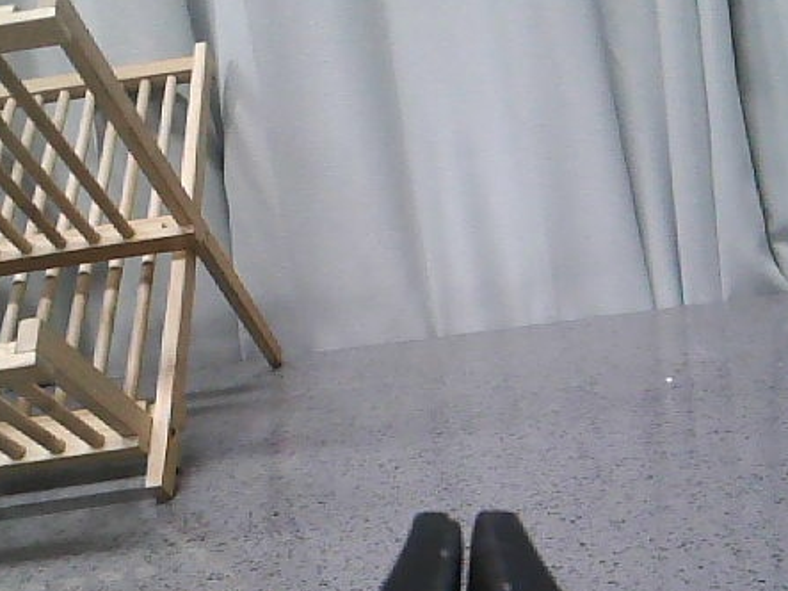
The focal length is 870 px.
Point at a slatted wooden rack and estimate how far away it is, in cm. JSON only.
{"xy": [29, 205], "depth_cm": 54.2}
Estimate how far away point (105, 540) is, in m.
0.466
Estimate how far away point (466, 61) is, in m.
0.758
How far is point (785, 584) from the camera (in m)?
0.331
